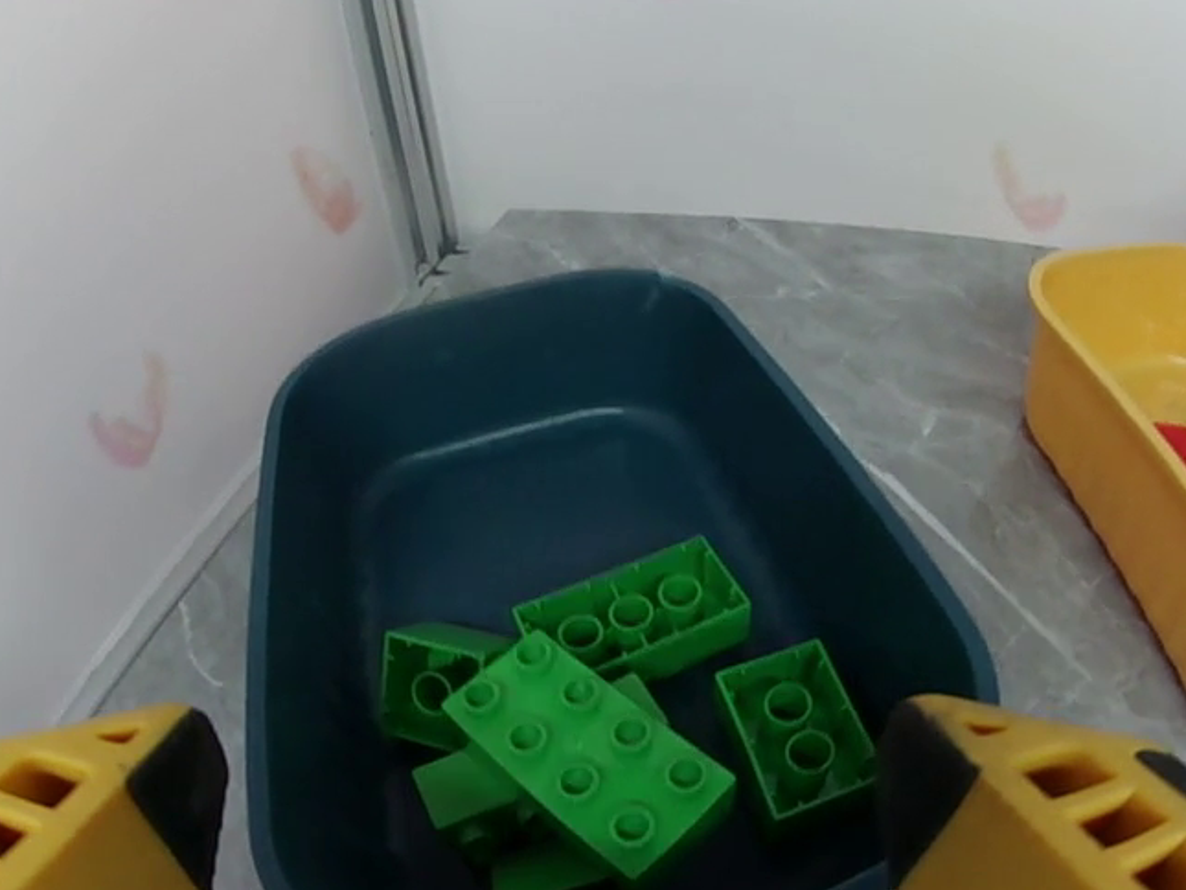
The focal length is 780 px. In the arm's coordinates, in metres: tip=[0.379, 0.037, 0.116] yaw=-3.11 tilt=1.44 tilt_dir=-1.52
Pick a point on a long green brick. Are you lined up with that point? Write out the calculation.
Long green brick: pixel (613, 778)
Where the gripper would land, going straight down: (605, 886)
Error right in the picture: about 0.003 m
Error up in the picture: about 0.024 m
Picture right, in the arm's axes = (cos(yaw), sin(yaw)) = (cos(-3.11), sin(-3.11)) = (-1.000, -0.032)
Picture up, in the arm's axes = (-sin(yaw), cos(yaw)) = (0.032, -1.000)
Move = error right * picture right + error up * picture up = 0.003 * (-1.000, -0.032) + 0.024 * (0.032, -1.000) = (-0.002, -0.024) m
New position = tip + move = (0.379, 0.037) + (-0.002, -0.024) = (0.377, 0.013) m
Distance to move = sqrt((-0.002)^2 + (-0.024)^2) = 0.024 m
Lined up (within 0.02 m)? 0.024 >= 0.02, so no
